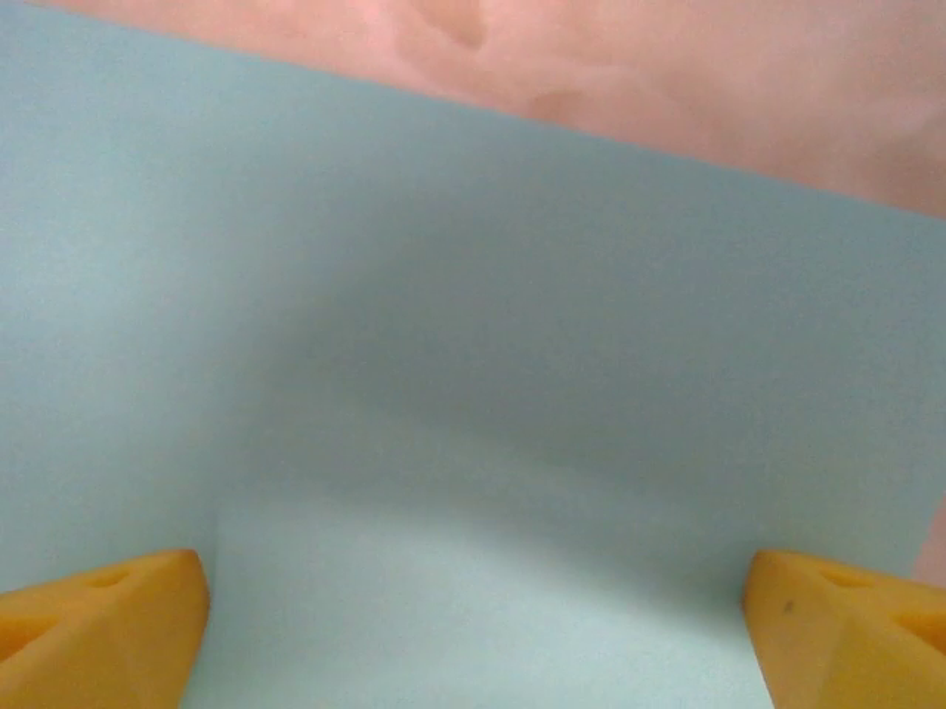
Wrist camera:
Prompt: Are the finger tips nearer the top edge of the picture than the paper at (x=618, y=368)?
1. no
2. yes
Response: 1

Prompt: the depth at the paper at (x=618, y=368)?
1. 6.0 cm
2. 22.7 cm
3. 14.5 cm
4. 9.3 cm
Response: 4

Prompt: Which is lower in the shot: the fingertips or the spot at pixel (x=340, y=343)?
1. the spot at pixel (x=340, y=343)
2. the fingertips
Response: 2

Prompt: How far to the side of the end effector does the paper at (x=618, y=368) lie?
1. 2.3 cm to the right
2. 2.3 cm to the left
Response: 1

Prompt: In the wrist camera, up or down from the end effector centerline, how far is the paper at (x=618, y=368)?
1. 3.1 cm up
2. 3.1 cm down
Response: 1

